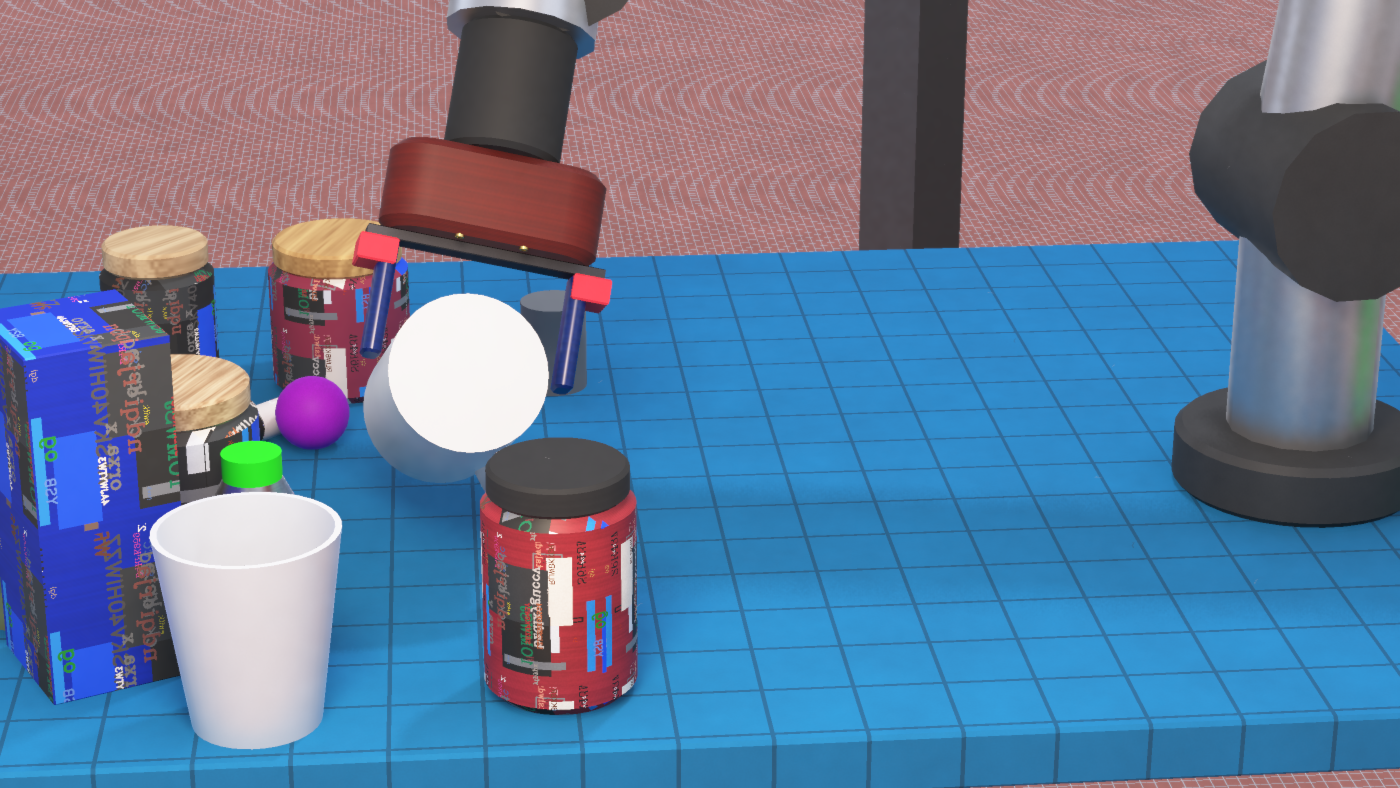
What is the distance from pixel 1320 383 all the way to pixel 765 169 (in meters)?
2.80

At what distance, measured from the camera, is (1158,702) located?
134.8 cm

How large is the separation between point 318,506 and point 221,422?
0.13 metres

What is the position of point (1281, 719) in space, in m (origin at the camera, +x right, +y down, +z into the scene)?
(0.274, 0.154, 1.334)

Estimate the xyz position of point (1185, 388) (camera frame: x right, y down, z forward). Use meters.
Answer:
(0.299, -0.003, 1.739)

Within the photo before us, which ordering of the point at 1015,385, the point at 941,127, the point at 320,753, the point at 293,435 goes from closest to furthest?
the point at 320,753
the point at 293,435
the point at 1015,385
the point at 941,127

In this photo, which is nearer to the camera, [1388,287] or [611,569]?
[611,569]

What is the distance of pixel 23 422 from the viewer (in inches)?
51.07

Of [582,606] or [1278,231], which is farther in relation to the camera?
[1278,231]

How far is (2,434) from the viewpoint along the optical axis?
1.33 meters

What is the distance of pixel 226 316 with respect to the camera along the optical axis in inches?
73.16

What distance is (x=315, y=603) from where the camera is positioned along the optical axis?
4.216ft

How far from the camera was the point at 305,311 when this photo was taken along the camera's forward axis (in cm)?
168.6

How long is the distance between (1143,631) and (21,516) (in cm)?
55.3

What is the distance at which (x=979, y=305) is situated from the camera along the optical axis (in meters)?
1.88

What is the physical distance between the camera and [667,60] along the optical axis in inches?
193.89

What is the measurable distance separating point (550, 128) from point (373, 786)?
1.220ft
